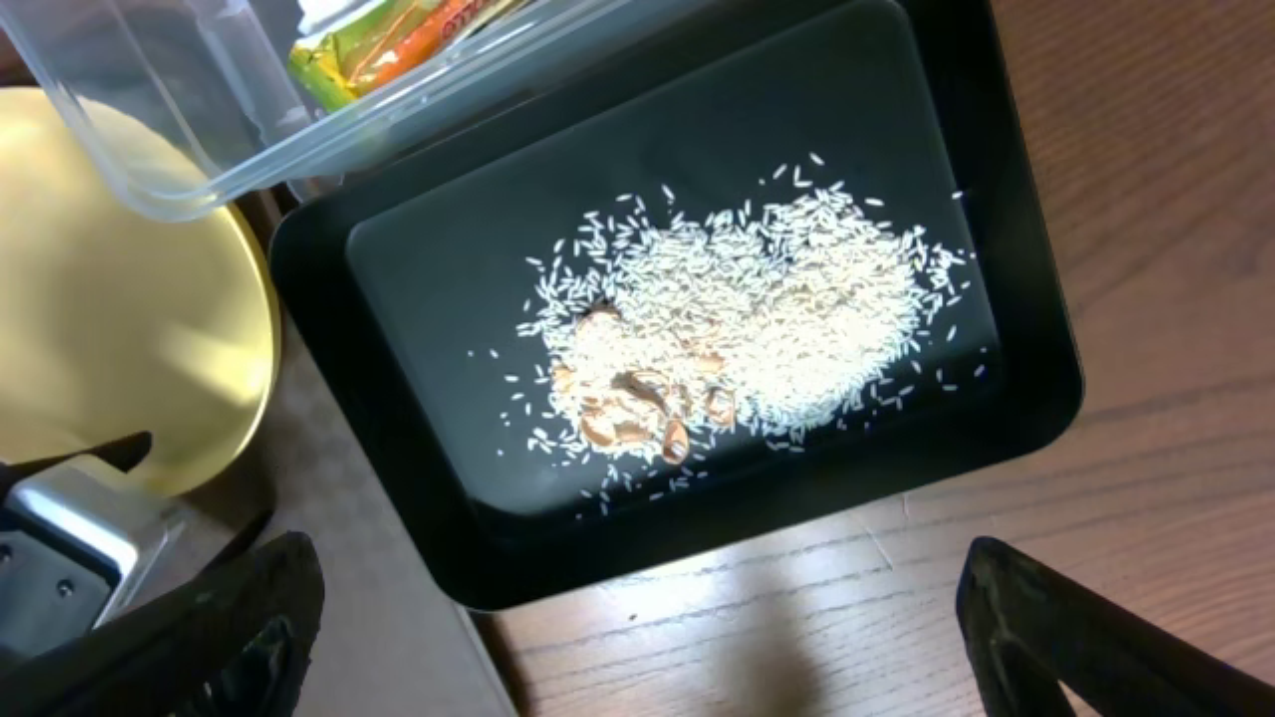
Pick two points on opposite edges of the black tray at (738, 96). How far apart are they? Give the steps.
Actual size ≈ 27.3 cm
Opposite edges: (334, 391), (1030, 182)
Apparent size = √((1030 − 334)² + (391 − 182)²) = 727 px
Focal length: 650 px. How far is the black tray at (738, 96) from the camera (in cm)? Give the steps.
Depth = focal length × actual size ÷ apparent size = 650 × 27.3 ÷ 727 = 24.4 cm
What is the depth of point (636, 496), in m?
0.303
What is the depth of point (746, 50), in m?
0.244
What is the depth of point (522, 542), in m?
0.316
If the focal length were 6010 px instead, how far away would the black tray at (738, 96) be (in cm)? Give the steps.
Depth = focal length × actual size ÷ apparent size = 6010 × 27.3 ÷ 727 = 225.7 cm
